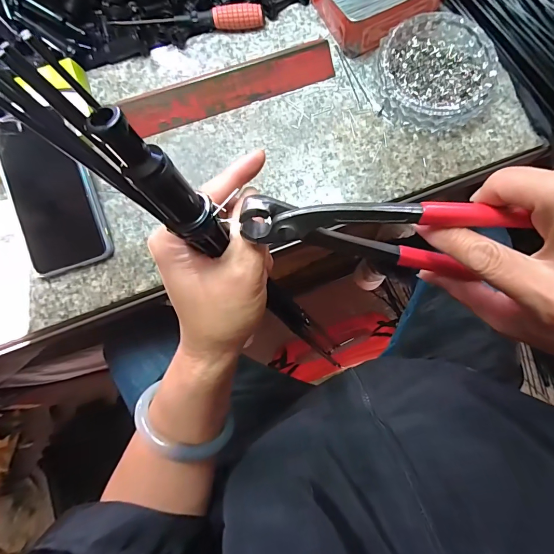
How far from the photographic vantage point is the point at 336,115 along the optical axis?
35.6 cm

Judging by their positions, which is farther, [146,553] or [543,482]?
[146,553]

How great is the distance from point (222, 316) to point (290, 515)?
5.43 inches

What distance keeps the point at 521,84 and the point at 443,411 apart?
1.133 feet

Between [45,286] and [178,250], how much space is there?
247 mm

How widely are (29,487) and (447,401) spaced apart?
4.355ft

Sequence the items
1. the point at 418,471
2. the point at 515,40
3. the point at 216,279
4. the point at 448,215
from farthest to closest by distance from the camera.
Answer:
the point at 515,40, the point at 418,471, the point at 216,279, the point at 448,215

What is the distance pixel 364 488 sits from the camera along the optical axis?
0.235m

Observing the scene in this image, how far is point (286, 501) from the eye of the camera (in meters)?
0.244

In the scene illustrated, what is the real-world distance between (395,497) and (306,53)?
0.400 m

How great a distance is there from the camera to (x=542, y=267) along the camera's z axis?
0.148m

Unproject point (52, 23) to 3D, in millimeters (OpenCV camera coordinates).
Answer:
(-234, -272, 382)

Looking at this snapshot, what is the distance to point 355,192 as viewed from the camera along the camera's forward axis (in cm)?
34.3

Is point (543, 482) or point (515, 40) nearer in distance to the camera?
point (543, 482)

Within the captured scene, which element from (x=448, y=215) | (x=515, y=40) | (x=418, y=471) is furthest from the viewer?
(x=515, y=40)

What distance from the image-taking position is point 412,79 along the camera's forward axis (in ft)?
1.101

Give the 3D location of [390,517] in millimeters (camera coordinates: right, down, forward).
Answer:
(70, 142, 211)

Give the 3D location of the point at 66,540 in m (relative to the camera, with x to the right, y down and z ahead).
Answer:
(-0.131, 0.166, 0.255)

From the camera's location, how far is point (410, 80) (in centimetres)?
33.5

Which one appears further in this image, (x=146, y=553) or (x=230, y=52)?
(x=230, y=52)

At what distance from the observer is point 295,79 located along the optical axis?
362mm

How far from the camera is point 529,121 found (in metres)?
0.325

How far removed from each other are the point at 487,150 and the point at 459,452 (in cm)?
28.8
